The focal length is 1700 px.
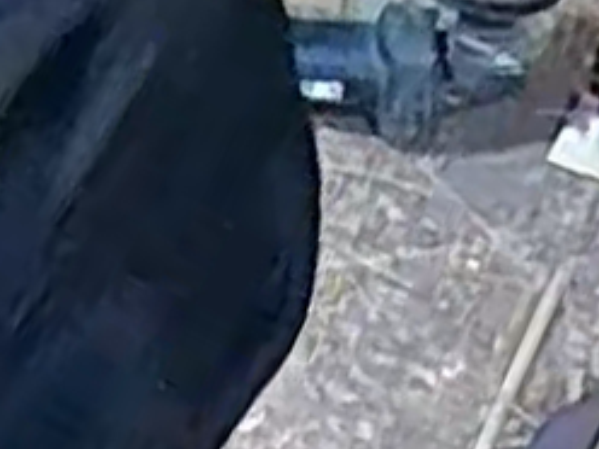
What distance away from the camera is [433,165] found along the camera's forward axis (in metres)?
1.028

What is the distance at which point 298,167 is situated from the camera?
48.1cm

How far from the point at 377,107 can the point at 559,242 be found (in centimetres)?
13.6

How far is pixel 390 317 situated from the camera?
96.2 centimetres

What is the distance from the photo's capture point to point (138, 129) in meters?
0.439

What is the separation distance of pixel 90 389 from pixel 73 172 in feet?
0.281

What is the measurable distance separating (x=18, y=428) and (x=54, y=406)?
1.2 cm

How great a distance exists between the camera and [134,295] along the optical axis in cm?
46.8

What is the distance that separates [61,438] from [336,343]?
0.465 meters

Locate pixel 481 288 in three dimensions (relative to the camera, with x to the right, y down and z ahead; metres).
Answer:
(0.104, 0.037, 0.971)

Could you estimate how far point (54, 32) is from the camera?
0.435 meters

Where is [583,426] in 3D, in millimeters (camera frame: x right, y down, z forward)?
(150, 106, 890)

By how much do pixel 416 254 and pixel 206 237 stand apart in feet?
1.742

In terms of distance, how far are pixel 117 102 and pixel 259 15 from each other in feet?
0.201

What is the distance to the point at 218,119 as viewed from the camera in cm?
45.5

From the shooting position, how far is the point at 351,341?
95.4cm

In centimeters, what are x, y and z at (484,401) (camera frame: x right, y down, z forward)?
(10.0, 9.6, 92.0)

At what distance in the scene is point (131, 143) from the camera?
438 millimetres
